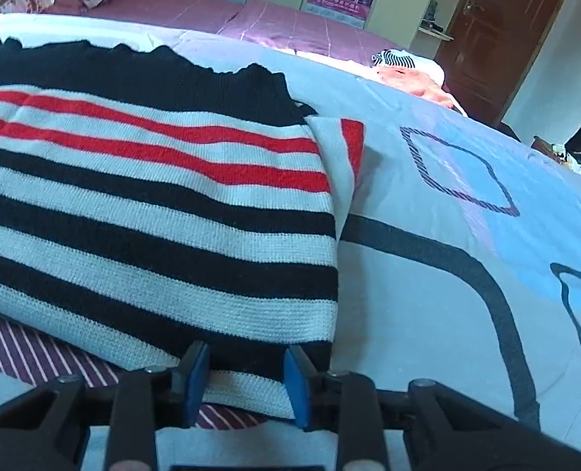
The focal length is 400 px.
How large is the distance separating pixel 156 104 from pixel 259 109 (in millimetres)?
75

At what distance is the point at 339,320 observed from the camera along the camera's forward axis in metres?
0.191

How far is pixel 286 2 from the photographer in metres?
2.199

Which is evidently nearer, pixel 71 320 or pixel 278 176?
pixel 71 320

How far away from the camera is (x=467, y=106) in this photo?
9.962 feet

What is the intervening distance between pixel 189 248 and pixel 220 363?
55mm

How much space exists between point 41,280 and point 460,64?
11.174 feet

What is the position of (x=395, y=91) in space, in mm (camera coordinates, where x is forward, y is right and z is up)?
(447, 129, 174)

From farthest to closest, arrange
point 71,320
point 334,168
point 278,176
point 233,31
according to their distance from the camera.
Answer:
point 233,31, point 334,168, point 278,176, point 71,320

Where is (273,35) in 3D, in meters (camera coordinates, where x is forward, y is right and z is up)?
(1.216, -0.042, 0.677)

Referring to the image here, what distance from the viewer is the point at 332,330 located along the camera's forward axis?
16.2 centimetres

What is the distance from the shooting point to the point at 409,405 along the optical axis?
8.3 cm

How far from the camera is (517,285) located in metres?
0.258

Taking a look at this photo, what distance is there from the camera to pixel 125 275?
15.3cm

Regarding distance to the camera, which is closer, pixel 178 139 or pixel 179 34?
pixel 178 139

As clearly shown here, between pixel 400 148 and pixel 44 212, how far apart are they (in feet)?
0.950

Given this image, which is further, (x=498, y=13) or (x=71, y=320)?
(x=498, y=13)

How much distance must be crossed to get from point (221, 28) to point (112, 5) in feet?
1.863

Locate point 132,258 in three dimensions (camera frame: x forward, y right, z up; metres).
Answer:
(0.159, -0.067, -0.009)

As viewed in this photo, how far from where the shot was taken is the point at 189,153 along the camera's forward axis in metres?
0.223

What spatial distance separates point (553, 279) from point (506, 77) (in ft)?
11.095

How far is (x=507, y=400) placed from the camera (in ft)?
0.595

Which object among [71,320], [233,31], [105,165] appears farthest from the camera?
[233,31]
